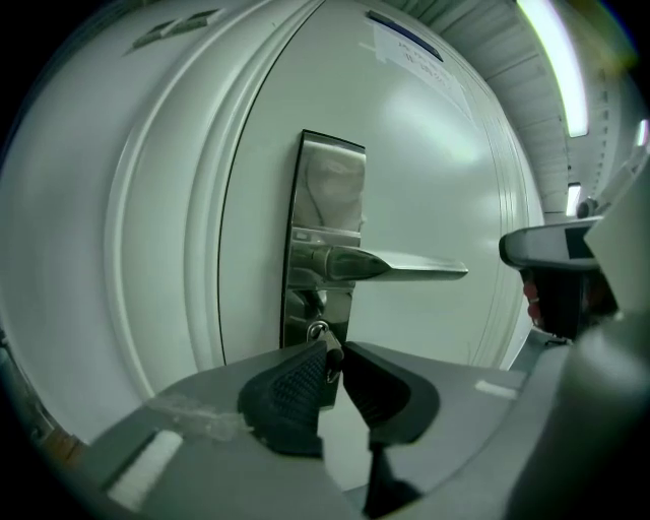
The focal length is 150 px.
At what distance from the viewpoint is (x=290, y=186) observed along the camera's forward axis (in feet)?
0.407

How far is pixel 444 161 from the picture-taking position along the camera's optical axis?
19.2cm

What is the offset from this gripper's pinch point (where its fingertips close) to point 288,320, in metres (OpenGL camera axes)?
(-0.042, 0.002, -0.017)

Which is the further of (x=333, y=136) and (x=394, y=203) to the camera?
(x=394, y=203)

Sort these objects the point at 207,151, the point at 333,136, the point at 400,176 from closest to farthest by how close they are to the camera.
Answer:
the point at 207,151
the point at 333,136
the point at 400,176

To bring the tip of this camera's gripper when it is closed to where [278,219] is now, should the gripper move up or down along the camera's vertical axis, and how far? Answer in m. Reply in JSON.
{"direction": "up", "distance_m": 0.089}

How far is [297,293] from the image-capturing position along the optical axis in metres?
0.127

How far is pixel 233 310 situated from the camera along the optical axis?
0.380ft

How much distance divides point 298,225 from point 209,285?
90 mm

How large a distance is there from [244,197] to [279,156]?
0.161 ft

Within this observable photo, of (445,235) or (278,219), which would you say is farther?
(445,235)

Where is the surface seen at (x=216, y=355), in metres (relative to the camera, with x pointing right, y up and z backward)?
(-0.101, -0.086, -0.109)

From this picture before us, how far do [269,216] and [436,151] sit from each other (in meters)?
0.271

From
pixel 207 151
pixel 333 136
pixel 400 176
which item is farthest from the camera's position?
pixel 400 176

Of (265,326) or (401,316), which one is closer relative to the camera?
(265,326)

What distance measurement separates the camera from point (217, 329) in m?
0.110

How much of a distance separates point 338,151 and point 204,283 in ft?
0.559

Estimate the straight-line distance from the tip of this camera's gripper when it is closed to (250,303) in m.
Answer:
0.077

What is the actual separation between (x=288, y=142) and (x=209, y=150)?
7.2cm

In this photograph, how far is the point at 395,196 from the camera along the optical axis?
167 mm

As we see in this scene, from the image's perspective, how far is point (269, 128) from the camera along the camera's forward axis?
0.112 m

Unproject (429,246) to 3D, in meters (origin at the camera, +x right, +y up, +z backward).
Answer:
(0.141, 0.022, -0.190)

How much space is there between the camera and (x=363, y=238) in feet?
0.508

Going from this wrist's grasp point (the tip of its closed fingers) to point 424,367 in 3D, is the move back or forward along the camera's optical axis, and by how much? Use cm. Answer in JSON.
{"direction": "back", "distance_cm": 5.2}

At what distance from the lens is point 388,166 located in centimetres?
15.9

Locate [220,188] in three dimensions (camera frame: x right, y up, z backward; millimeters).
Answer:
(-91, 63, -107)

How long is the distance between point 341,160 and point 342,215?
5.6 centimetres
